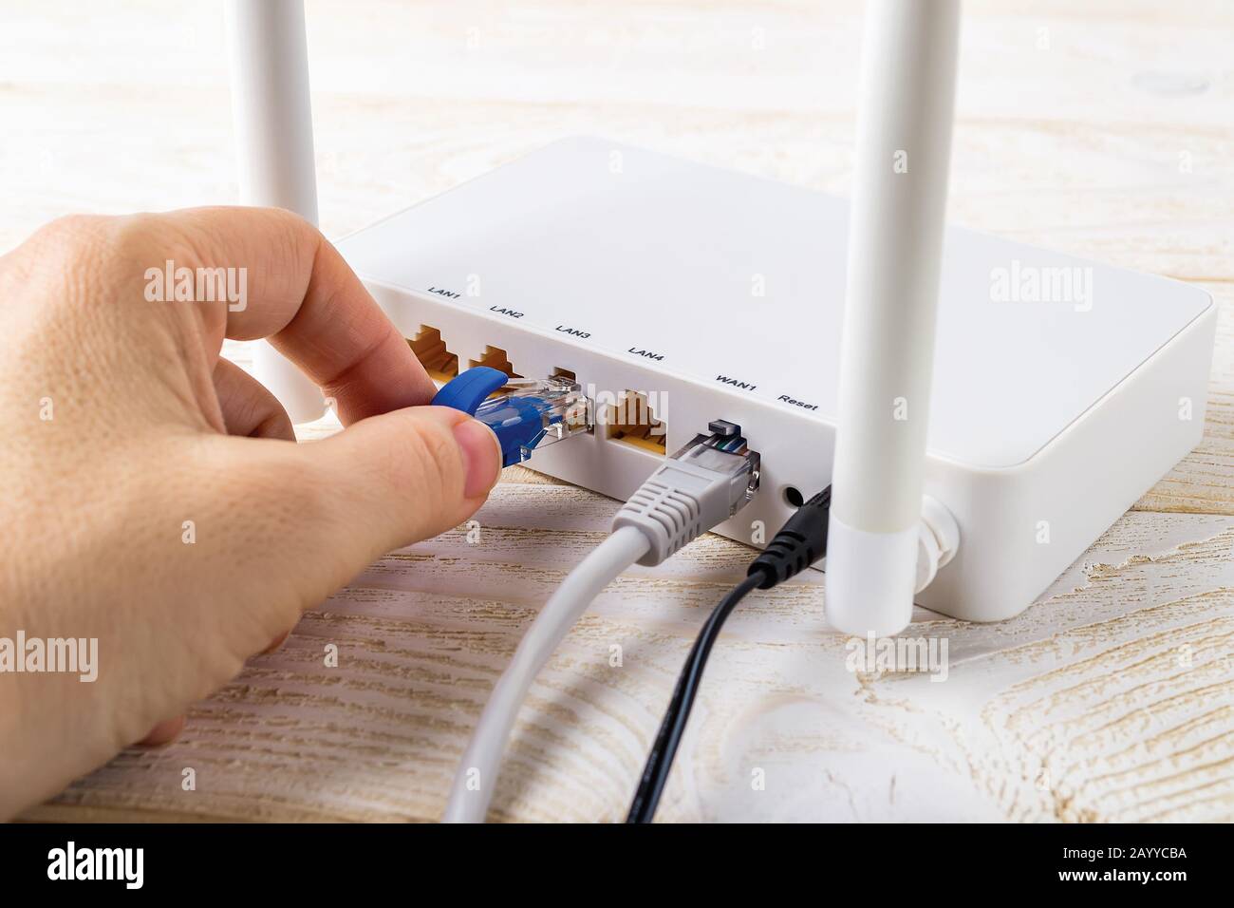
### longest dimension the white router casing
About 16cm.

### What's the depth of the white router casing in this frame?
About 40cm.

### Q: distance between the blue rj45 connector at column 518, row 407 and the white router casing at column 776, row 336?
About 5cm.

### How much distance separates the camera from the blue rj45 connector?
About 39cm.

